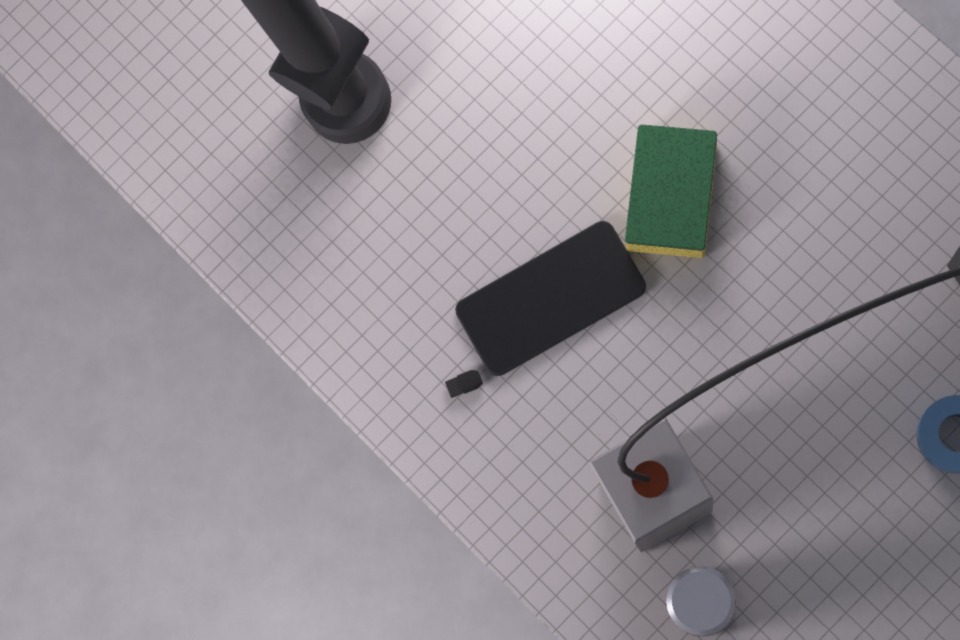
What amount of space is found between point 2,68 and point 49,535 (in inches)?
38.53

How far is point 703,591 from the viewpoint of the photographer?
136.1 cm

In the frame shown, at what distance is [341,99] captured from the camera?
1.53 m

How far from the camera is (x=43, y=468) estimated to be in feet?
8.14

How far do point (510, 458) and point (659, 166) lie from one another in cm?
28.3

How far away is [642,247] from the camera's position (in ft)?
5.02

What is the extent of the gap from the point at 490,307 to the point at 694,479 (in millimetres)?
279

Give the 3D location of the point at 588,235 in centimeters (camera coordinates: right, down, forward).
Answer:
(9.5, -7.4, 155.1)

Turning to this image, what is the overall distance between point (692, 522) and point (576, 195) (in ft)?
1.00

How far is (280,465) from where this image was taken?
2.44 metres

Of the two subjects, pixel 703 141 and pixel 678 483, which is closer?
pixel 678 483

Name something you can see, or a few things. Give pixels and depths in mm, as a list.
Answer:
- sponge (671, 191): 1520 mm
- can (701, 601): 1360 mm

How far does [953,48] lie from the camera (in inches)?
95.59

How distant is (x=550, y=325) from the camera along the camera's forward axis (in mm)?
1541

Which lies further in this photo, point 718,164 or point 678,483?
point 718,164

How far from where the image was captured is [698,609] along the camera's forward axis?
1.36 metres

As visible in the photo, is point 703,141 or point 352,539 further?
point 352,539

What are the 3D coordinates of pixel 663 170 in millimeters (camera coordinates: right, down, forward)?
(158, -129, 1525)
